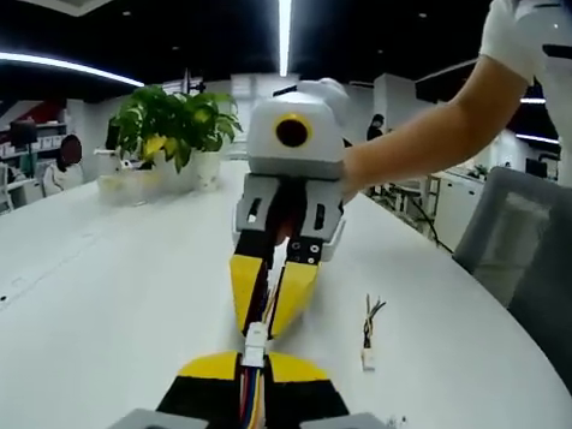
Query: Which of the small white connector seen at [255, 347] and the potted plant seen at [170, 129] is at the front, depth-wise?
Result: the small white connector
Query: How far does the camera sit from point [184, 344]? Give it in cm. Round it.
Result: 16 cm
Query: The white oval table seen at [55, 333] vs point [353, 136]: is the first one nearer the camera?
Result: yes
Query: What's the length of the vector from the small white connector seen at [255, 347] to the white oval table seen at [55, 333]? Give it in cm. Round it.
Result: 18 cm
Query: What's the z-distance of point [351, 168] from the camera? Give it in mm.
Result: 278 mm
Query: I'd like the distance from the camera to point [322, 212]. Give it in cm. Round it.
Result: 19 cm
